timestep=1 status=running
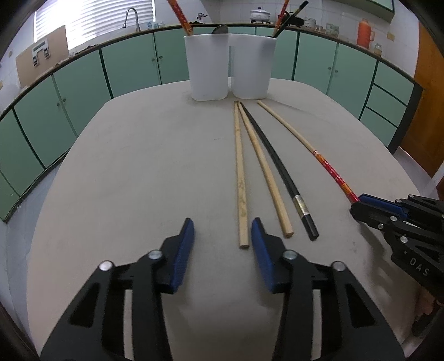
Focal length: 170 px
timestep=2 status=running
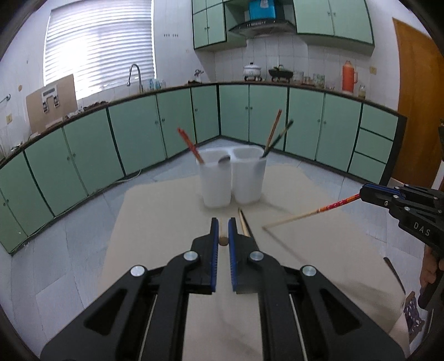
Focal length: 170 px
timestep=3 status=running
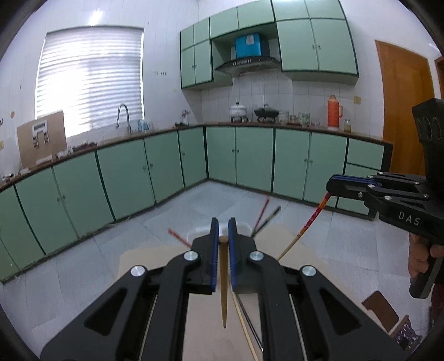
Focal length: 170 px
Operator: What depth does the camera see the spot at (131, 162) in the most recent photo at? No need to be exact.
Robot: around 141 cm
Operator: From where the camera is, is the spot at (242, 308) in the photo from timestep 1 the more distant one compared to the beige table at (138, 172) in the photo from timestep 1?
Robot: no
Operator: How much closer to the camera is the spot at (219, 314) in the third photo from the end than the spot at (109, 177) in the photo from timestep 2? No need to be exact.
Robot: 125 cm
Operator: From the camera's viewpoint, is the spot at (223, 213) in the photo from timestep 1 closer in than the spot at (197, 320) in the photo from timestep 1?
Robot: no
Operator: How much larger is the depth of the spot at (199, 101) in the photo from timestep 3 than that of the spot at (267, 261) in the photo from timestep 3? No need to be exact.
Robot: around 256 cm
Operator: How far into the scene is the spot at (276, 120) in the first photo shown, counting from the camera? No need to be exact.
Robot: around 23 cm
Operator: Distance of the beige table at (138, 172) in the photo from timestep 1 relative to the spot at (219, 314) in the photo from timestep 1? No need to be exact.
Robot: around 15 cm
